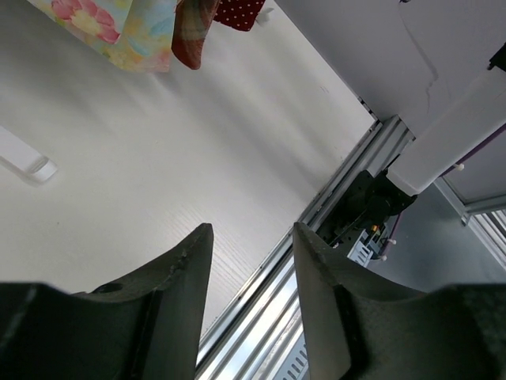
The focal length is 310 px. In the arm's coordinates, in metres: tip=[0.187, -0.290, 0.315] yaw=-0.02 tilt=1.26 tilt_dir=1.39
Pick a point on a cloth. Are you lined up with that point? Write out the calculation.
Cloth: at (130, 32)
Going straight down, the gripper lands at: (157, 273)
Error right in the picture ≈ -0.071 m
Error up in the picture ≈ 0.205 m
Picture right, in the arm's axes = (cos(yaw), sin(yaw)) = (cos(-0.02), sin(-0.02)) = (1.000, -0.020)
Picture up, in the arm's axes = (-sin(yaw), cos(yaw)) = (0.020, 1.000)
Move = error right × picture right + error up × picture up = -0.071 × (1.000, -0.020) + 0.205 × (0.020, 1.000) = (-0.067, 0.206) m
Goal = tip + move = (0.187, -0.290) + (-0.067, 0.206) = (0.120, -0.084) m
Length of the move = √((-0.067)² + 0.206²) = 0.217 m
Lined up (within 0.02 m)? 0.217 ≥ 0.02, so no
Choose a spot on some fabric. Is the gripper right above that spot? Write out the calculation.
Fabric: at (238, 15)
Going straight down, the gripper lands at: (157, 273)
Error right in the picture ≈ 0.065 m
Error up in the picture ≈ 0.365 m
Picture right, in the arm's axes = (cos(yaw), sin(yaw)) = (cos(-0.02), sin(-0.02)) = (1.000, -0.020)
Picture up, in the arm's axes = (-sin(yaw), cos(yaw)) = (0.020, 1.000)
Move = error right × picture right + error up × picture up = 0.065 × (1.000, -0.020) + 0.365 × (0.020, 1.000) = (0.072, 0.364) m
Goal = tip + move = (0.187, -0.290) + (0.072, 0.364) = (0.259, 0.074) m
Length of the move = √(0.072² + 0.364²) = 0.371 m
Lined up (within 0.02 m)? 0.371 ≥ 0.02, so no
